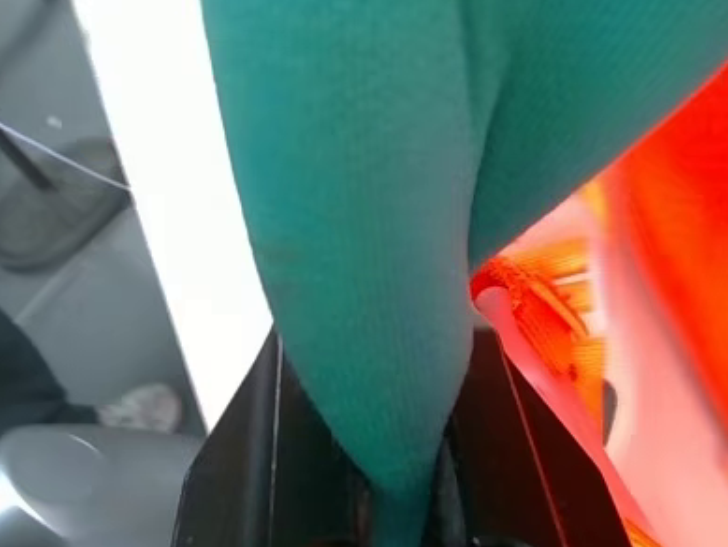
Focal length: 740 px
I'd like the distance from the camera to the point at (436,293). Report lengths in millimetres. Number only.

62

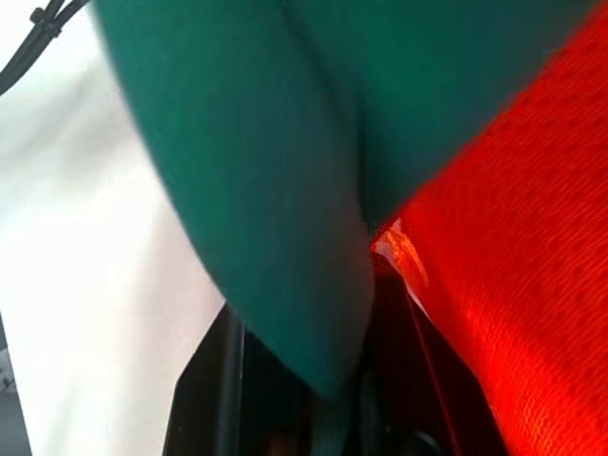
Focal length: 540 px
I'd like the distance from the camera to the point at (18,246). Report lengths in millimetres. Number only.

285

